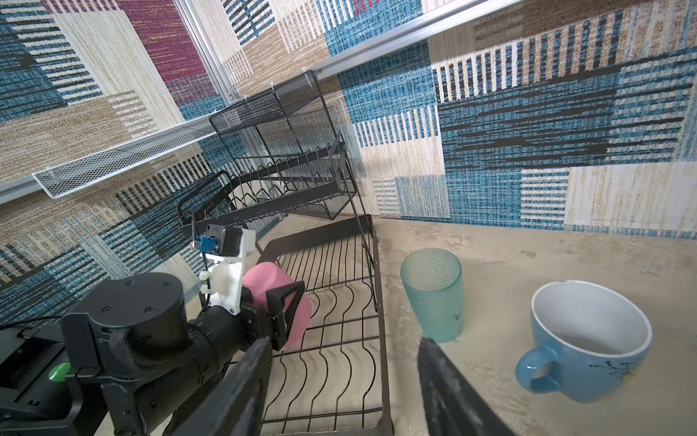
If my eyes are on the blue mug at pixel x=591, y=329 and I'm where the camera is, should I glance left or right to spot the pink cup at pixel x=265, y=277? Left
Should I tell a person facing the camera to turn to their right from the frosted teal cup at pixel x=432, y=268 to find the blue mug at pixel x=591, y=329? No
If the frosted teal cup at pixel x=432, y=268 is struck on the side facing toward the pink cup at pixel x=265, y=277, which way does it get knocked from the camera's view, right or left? Right
